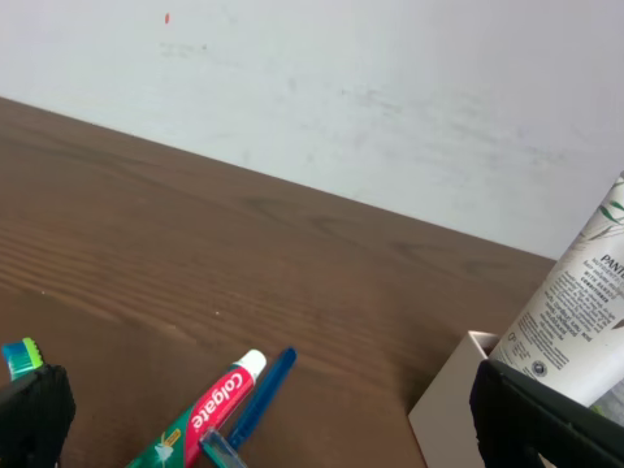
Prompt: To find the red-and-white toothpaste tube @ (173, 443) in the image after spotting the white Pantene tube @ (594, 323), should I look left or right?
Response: Left

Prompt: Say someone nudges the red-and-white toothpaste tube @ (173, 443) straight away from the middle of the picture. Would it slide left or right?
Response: Left

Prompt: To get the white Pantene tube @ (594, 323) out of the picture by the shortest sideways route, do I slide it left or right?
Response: Right

